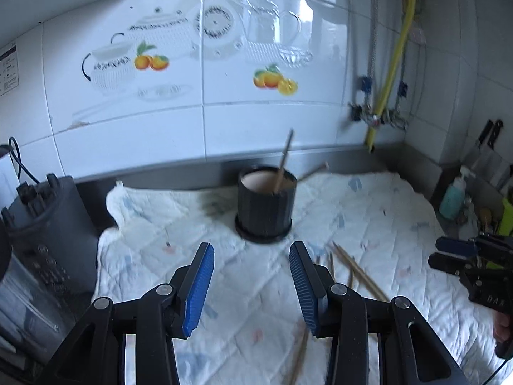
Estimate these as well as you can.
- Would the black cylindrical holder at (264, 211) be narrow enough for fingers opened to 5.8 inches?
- yes
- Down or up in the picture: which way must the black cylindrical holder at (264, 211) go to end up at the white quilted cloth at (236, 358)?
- down
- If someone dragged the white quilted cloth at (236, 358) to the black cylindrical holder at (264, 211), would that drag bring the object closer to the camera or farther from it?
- farther
